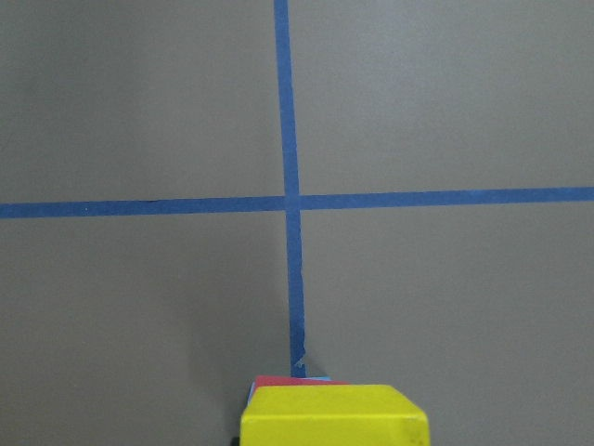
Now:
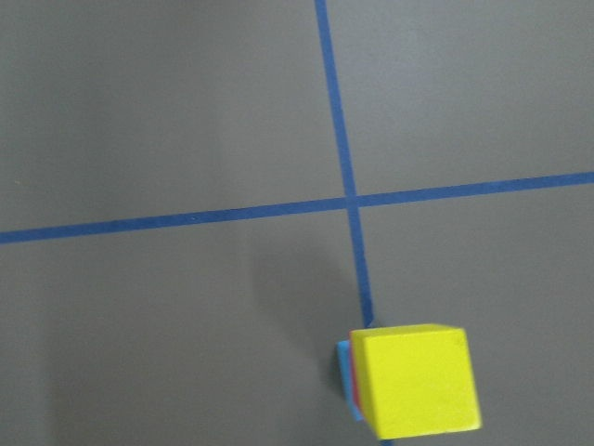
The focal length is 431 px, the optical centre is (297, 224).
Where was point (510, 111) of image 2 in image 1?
[500, 104]
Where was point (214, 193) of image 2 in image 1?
[120, 178]
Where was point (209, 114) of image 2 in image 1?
[124, 79]
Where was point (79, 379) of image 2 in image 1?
out of view
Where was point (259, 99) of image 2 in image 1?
[189, 65]
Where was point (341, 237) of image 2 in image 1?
[274, 246]
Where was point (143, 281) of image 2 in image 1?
[17, 282]
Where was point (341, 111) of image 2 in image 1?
[289, 89]
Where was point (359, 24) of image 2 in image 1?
out of view
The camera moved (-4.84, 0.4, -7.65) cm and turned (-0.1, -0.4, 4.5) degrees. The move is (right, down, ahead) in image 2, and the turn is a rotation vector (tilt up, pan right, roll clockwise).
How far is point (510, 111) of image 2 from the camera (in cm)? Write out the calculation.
In image 1: (500, 104)
Lens distortion: small
Corrected for the turn = (500, 104) rotated by (0.1, 0.4, -4.5) degrees = (494, 87)
Parallax in y = 87 - 111 = -24 px
Pixels from centre = 87 - 224 = -137 px
Depth = (focal length * move down - pixels from centre * move ahead) / parallax = (431 * 0.4 - (-137) * (-7.65)) / (-24) = (172.4 - 1048.05) / (-24) = -875.65 / (-24) = 36.5 cm
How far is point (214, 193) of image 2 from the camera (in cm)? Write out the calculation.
In image 1: (120, 178)
Lens distortion: small
Corrected for the turn = (120, 178) rotated by (0.1, 0.4, -4.5) degrees = (120, 191)
Parallax in x = 120 - 214 = -94 px
Pixels from centre = 120 - 297 = -177 px
Depth = (focal length * move right - pixels from centre * move ahead) / parallax = (431 * (-4.84) - (-177) * (-7.65)) / (-94) = (-2086.04 - 1354.05) / (-94) = -3440.09 / (-94) = 36.6 cm
